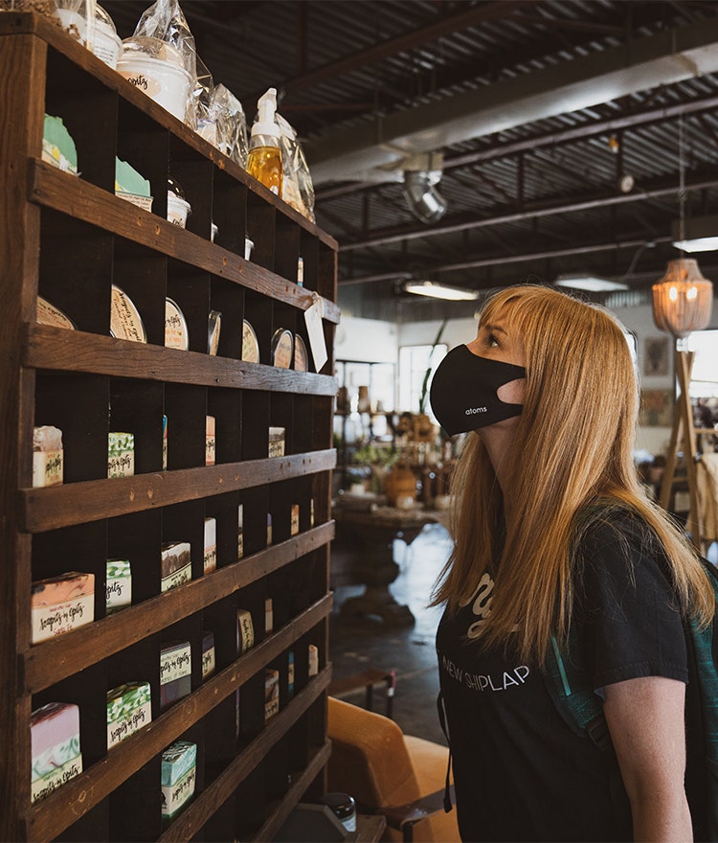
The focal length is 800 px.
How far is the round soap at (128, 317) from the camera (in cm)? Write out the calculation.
Edges: (116, 286), (116, 338)
True size ≈ 7.3 cm
Apparent size = 338 - 286 = 52 px
Distance = focal length * true size / apparent size = 800 * 7.3 / 52 = 112.3 cm
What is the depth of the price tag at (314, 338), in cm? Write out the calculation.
Edges: (313, 293), (319, 372)
True size ≈ 18.2 cm
Apparent size = sqrt((319 - 313)^2 + (372 - 293)^2) = 79 px
Distance = focal length * true size / apparent size = 800 * 18.2 / 79 = 184.3 cm
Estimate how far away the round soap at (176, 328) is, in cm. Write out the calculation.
Edges: (173, 300), (172, 348)
True size ≈ 7.5 cm
Apparent size = sqrt((173 - 172)^2 + (348 - 300)^2) = 48 px
Distance = focal length * true size / apparent size = 800 * 7.5 / 48 = 125.0 cm
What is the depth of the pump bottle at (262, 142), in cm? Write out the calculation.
Edges: (273, 88), (273, 193)
True size ≈ 21.9 cm
Apparent size = 193 - 88 = 105 px
Distance = focal length * true size / apparent size = 800 * 21.9 / 105 = 166.9 cm
